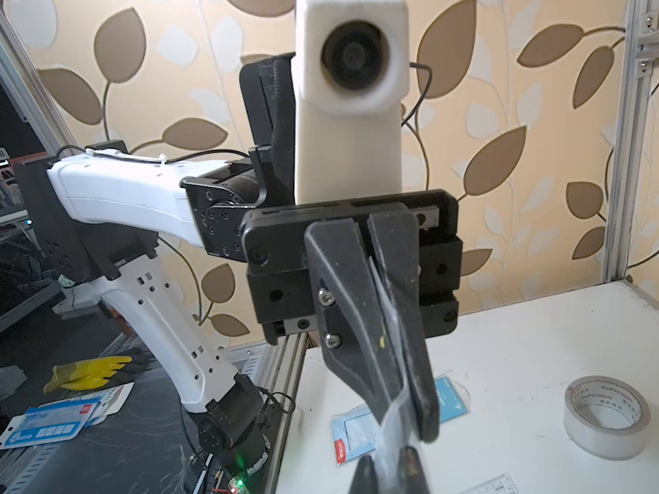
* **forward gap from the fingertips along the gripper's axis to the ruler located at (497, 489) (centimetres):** 22.1
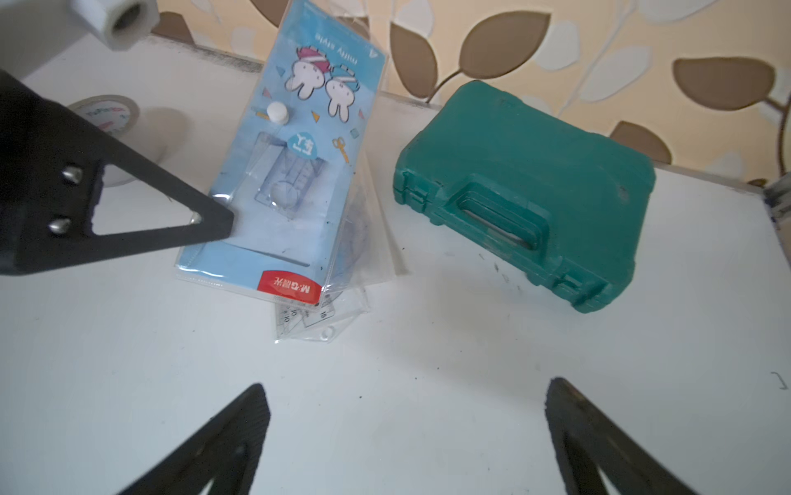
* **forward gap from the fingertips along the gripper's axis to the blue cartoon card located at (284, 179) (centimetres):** 12.7
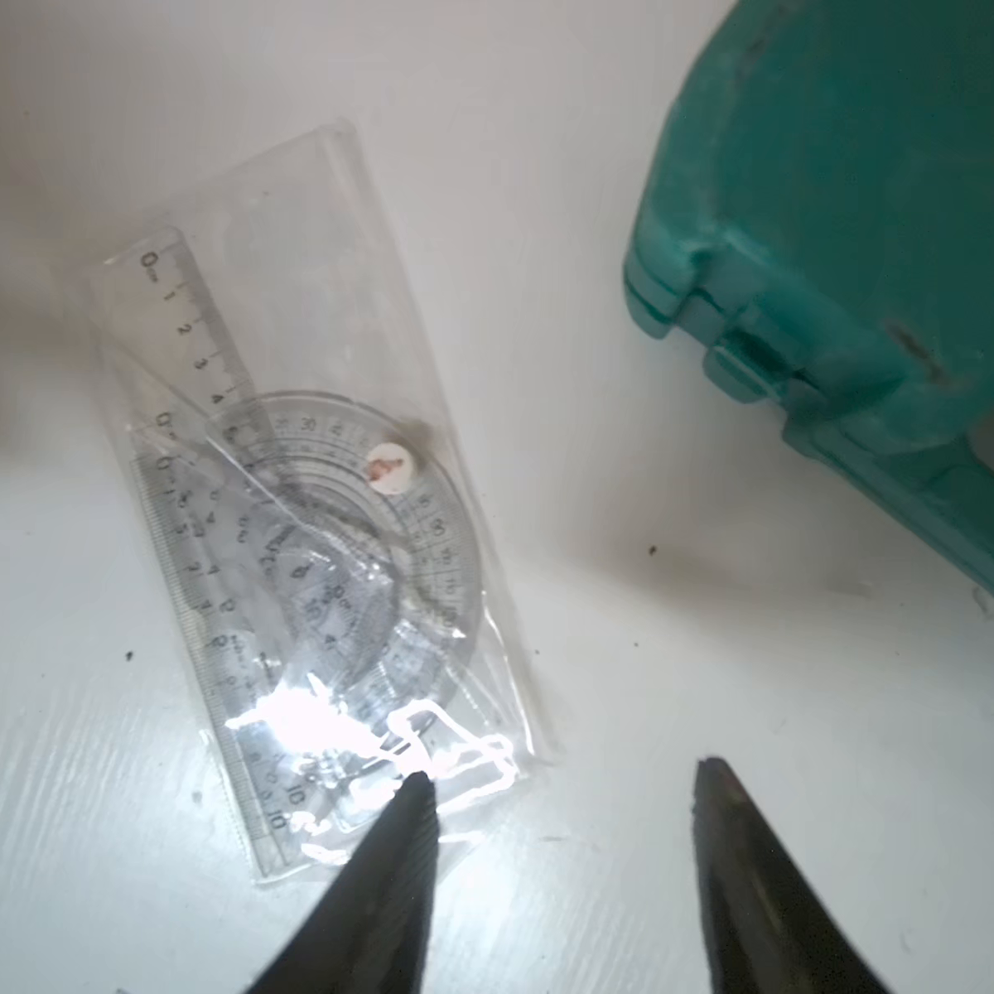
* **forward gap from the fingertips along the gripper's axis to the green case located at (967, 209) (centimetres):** 4.1
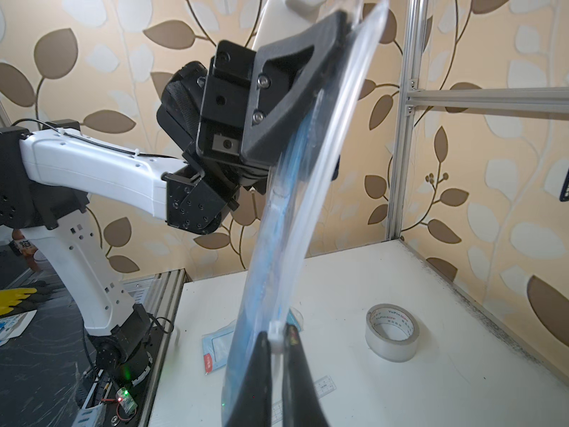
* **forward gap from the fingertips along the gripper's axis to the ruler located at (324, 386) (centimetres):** 19.2
